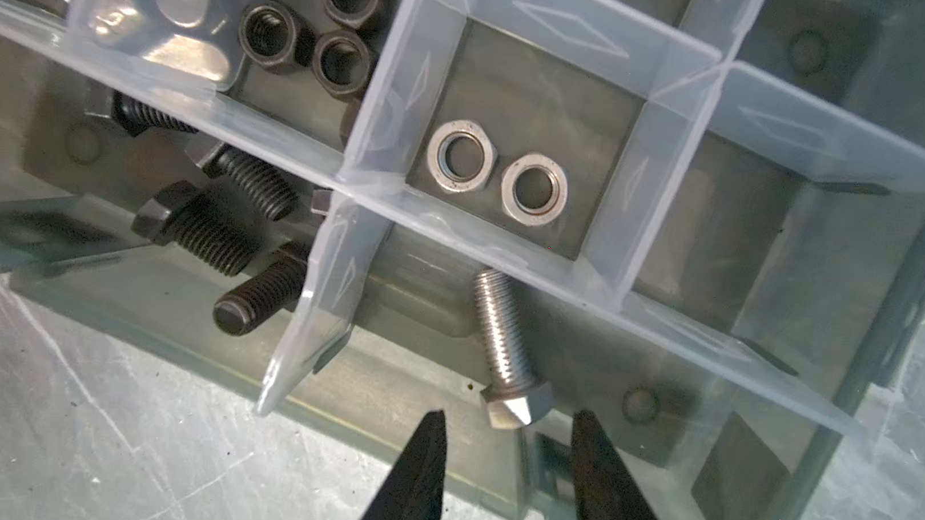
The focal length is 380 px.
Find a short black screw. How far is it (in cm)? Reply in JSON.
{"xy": [256, 299], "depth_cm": 11.9}
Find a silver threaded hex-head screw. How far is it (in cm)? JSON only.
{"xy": [518, 397], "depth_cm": 13.5}
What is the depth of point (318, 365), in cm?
12.8
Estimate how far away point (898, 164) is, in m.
0.098
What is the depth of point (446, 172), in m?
0.139
